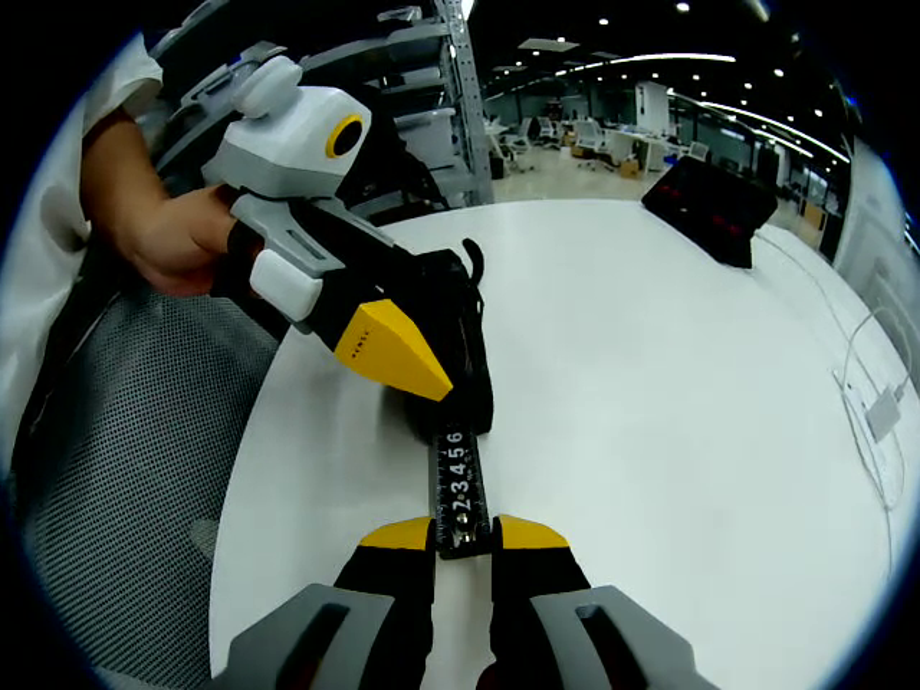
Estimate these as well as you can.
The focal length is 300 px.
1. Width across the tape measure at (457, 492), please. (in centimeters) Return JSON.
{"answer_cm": 2.2}
